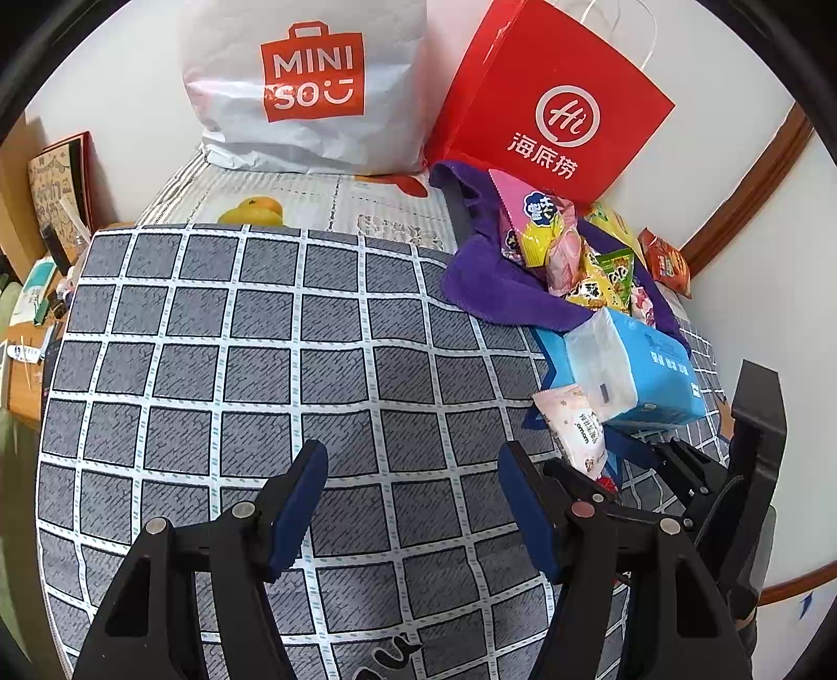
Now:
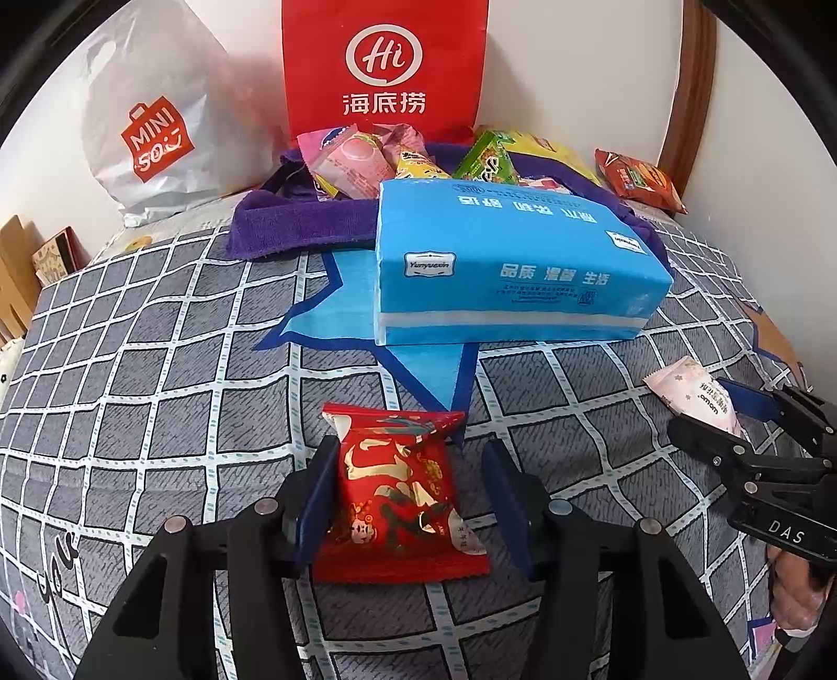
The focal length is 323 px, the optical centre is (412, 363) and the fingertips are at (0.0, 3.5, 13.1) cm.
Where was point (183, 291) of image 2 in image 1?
[422, 338]
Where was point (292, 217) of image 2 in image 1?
[537, 303]
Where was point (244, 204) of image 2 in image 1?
[488, 263]
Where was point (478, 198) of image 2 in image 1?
[656, 354]
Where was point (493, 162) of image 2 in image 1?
[622, 271]
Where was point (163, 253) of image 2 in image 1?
[349, 256]
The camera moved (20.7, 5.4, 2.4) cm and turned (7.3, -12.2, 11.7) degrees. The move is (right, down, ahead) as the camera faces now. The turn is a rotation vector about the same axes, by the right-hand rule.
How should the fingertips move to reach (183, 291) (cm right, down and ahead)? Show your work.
Same point in image 1: (422, 338)
Lens distortion: too large to triangulate
Depth by eye ~ 17.7 cm
Right of the camera ~ -15.8 cm
Down from the camera ~ -4.9 cm
From the fingertips = (right, down, depth) - fingertips = (-15.8, -4.9, 17.7) - (0.0, 3.5, 13.1) = (-15.8, -8.4, 4.6) cm
Would the fingertips close on that exact spot? no
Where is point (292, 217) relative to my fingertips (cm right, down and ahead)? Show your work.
Same point in image 1: (537, 303)
Lens distortion: too large to triangulate
Depth by eye ~ 18.1 cm
Right of the camera ~ -7.7 cm
Down from the camera ~ -9.3 cm
From the fingertips = (right, down, depth) - fingertips = (-7.7, -9.3, 18.1) - (0.0, 3.5, 13.1) = (-7.7, -12.8, 5.0) cm
Would the fingertips close on that exact spot? no
